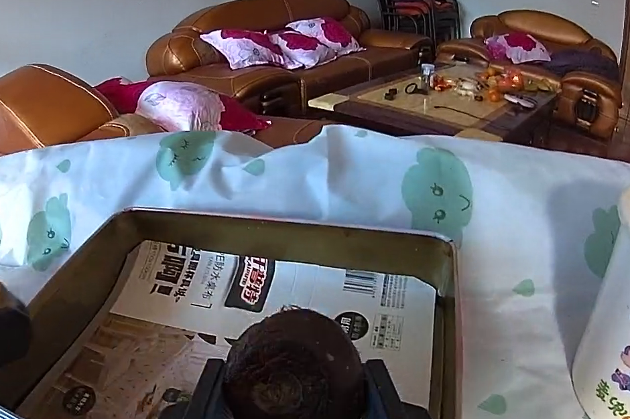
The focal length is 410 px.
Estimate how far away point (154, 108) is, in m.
1.253
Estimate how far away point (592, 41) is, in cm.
242.1
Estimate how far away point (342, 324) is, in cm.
21.7
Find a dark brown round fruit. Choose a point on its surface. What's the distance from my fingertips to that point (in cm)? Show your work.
Where the fingertips would meet: at (294, 378), depth ≈ 12.9 cm
Dark brown round fruit: at (294, 387), depth ≈ 10.3 cm
Forward = object depth - fingertip depth = 10.3 - 12.9 = -2.6 cm
Right of the fingertips ≈ 0.0 cm
Down from the fingertips ≈ -0.5 cm
Distance = √(forward² + right² + down²) = √((-2.6)² + 0.0² + (-0.5)²) = 2.6 cm
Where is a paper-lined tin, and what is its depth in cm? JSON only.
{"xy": [281, 225], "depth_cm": 22.2}
